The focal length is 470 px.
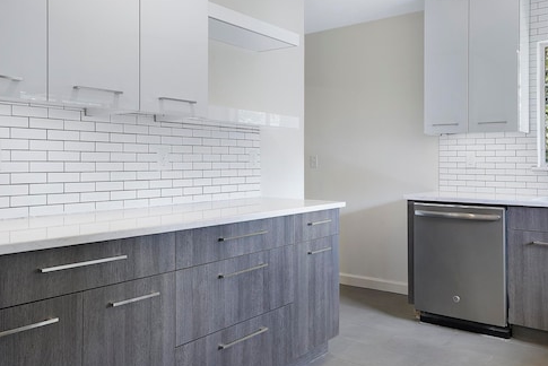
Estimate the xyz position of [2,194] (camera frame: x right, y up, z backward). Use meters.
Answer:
(-1.14, -0.05, -2.06)

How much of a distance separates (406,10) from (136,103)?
9.68 feet

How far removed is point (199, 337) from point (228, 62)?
1.82 m

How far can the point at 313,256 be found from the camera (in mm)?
2748

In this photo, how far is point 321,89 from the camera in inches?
193

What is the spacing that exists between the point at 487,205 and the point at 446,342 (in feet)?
3.24

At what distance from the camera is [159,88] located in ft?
7.31

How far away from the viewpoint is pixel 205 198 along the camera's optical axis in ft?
9.84

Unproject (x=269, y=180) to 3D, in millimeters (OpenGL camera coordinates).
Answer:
(-30, 22, -3462)

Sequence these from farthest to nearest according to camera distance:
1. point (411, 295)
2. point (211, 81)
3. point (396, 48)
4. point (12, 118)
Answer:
1. point (396, 48)
2. point (411, 295)
3. point (211, 81)
4. point (12, 118)

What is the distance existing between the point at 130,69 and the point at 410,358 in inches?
90.5

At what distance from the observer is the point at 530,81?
11.7 feet

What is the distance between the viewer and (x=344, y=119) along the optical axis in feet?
15.5

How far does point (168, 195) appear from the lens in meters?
2.77

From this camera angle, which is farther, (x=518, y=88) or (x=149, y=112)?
(x=518, y=88)

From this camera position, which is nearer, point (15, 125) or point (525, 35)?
point (15, 125)

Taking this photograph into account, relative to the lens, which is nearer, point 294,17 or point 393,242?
point 294,17

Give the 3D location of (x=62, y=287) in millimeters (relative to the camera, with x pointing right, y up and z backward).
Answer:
(-701, -347, -1618)

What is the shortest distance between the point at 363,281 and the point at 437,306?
1.24 metres

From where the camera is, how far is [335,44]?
475cm

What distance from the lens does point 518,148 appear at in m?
3.64

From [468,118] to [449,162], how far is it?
54 cm

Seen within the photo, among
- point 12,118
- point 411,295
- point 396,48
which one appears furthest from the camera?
point 396,48
